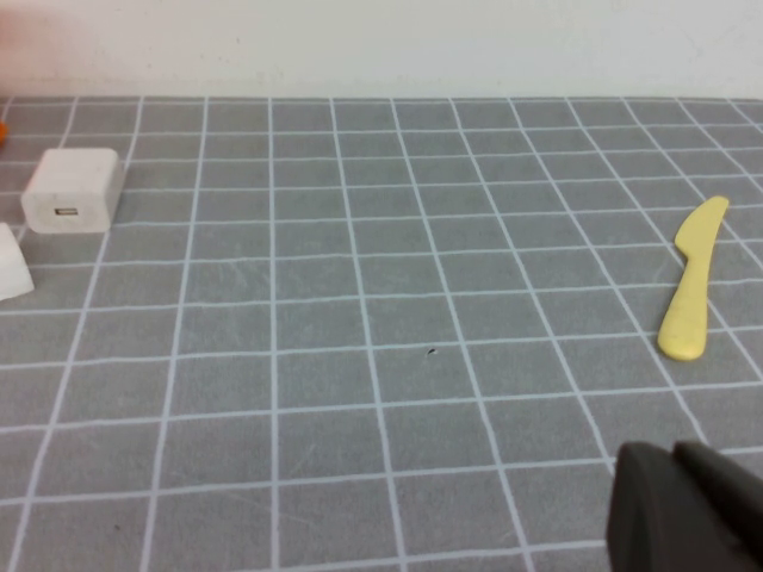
If you counted objects on each side of the photo's vertical midline, which side's count, left or right, would include the white charger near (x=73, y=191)? Left
Tapping the white charger on its right edge sends it which way, away from the centre or toward the centre of the image? Away from the centre
